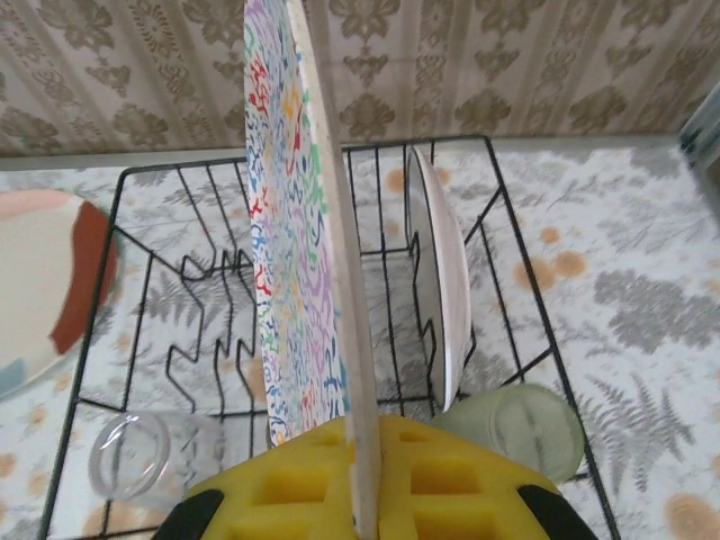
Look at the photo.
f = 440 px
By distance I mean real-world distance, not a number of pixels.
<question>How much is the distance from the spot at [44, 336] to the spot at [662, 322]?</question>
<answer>23.8 inches.</answer>
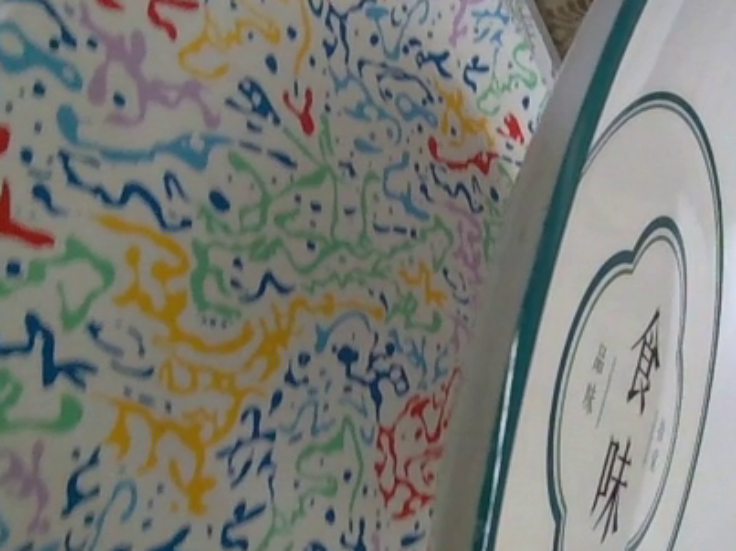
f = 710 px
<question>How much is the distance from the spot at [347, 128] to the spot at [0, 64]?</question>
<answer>3.8 inches.</answer>
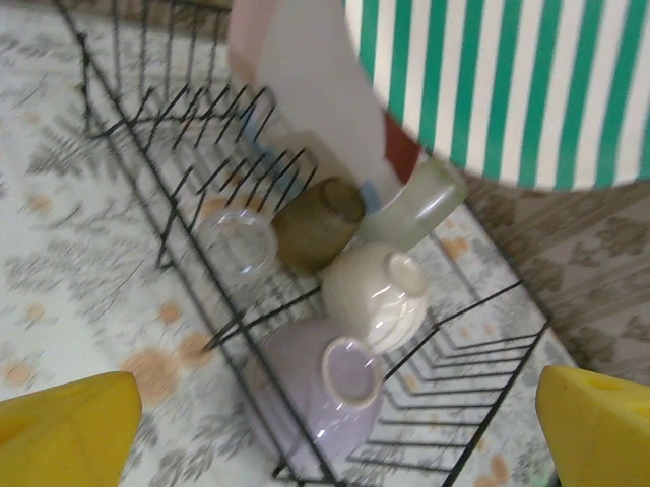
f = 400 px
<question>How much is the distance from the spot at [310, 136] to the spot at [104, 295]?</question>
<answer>9.2 inches.</answer>
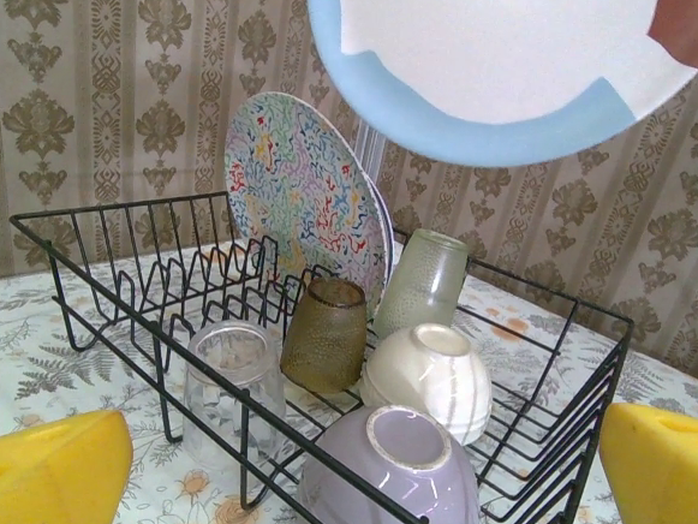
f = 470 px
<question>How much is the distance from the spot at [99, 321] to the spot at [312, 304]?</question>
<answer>9.5 inches.</answer>
